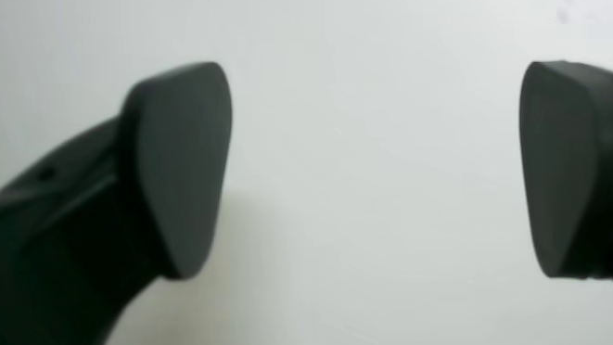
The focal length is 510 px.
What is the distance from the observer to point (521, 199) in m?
0.19

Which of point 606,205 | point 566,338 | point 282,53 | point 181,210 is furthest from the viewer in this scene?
point 282,53

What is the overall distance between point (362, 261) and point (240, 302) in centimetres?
5.1

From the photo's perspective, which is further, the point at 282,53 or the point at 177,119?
the point at 282,53

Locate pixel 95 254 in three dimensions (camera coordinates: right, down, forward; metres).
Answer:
(-0.030, 0.012, 0.082)

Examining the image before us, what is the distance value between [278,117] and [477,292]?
11.7 centimetres

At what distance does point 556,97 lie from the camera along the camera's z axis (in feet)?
0.27

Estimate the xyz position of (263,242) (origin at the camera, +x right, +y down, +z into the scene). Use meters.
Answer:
(-0.017, 0.029, 0.218)

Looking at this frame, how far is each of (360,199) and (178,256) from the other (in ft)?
0.41

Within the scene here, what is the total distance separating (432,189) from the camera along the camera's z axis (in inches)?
7.93

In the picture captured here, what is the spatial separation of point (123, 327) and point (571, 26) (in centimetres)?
22.9

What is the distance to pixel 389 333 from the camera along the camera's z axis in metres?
0.19

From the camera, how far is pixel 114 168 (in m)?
0.08

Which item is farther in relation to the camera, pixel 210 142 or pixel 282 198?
pixel 282 198

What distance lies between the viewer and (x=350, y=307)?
0.20 meters

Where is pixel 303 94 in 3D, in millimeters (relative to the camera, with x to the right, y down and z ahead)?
(-1, -37, 238)

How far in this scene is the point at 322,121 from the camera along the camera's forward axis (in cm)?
22.9

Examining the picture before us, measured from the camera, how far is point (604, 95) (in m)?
0.07

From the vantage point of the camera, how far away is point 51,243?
0.07m

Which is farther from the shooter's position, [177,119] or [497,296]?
[497,296]

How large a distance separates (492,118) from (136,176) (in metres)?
0.16

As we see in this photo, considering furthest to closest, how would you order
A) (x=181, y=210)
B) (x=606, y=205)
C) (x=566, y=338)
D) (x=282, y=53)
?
(x=282, y=53) > (x=566, y=338) > (x=181, y=210) > (x=606, y=205)

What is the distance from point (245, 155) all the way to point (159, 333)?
0.08 metres
